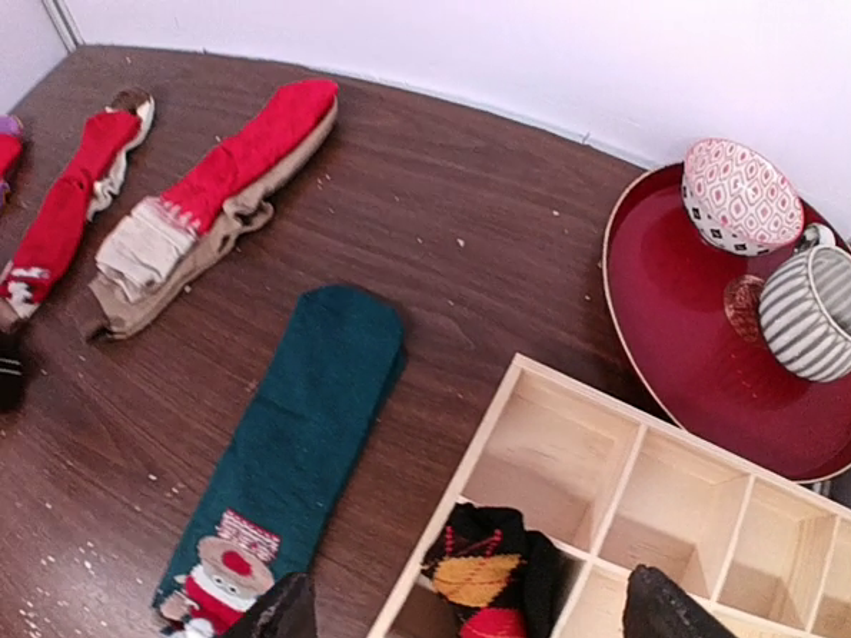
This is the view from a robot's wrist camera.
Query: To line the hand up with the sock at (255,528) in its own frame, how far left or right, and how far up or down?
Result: It's 131 mm to the left and 126 mm down in the gripper's frame.
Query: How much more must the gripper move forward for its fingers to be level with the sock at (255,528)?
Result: 137 mm ahead.
